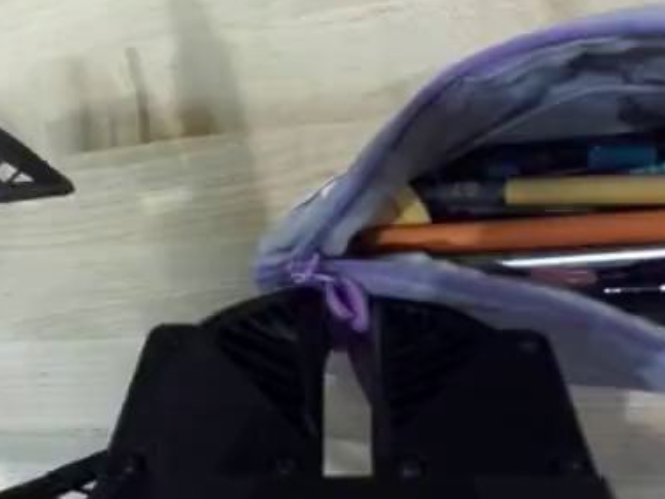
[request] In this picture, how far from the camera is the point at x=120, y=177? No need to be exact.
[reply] Somewhere near 31 centimetres.
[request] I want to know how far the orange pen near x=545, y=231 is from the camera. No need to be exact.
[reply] It's 22 centimetres away.
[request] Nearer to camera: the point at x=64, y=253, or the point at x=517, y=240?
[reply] The point at x=517, y=240 is in front.
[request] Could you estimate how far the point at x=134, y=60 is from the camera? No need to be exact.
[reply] Approximately 30 centimetres.
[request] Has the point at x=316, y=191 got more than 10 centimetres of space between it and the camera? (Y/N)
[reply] Y
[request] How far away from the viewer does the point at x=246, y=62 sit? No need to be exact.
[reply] It's roughly 29 centimetres from the lens.
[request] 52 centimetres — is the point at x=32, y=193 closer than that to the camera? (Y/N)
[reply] Y
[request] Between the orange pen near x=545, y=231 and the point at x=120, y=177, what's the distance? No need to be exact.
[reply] ~20 centimetres
